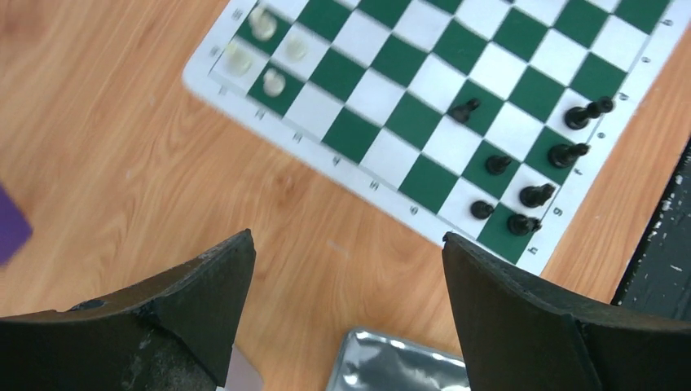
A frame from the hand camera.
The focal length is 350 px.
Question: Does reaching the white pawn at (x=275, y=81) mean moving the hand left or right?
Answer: My answer: left.

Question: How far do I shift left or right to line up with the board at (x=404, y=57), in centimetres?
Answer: Estimate: 4.4 centimetres right.

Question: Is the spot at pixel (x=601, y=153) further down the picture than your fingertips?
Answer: No.

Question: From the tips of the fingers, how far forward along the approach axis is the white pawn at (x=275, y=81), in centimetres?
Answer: 16.9 centimetres from the fingertips.

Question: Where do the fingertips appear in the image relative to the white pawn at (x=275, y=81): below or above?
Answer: The fingertips appear below the white pawn at (x=275, y=81) in the image.

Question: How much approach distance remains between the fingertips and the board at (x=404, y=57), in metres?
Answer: The board at (x=404, y=57): 0.194 metres.

